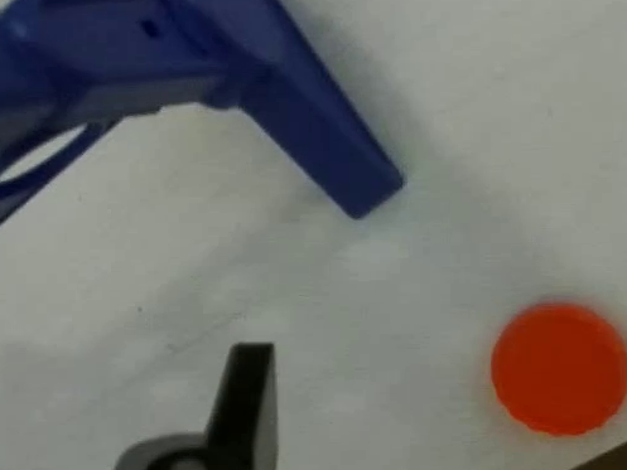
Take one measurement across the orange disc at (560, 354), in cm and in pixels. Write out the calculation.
Actual size ≈ 3.2 cm
Opposite edges: (560, 303), (560, 435)
Size in pixels = 435 − 303 = 132 px
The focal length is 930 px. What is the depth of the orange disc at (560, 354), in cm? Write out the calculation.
Distance = focal length × actual size / size in pixels = 930 × 3.2 / 132 = 22.5 cm
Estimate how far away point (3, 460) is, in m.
0.28
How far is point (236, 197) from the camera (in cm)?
23.5
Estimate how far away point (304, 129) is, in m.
0.21
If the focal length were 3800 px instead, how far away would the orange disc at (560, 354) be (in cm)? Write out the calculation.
Distance = focal length × actual size / size in pixels = 3800 × 3.2 / 132 = 92.1 cm
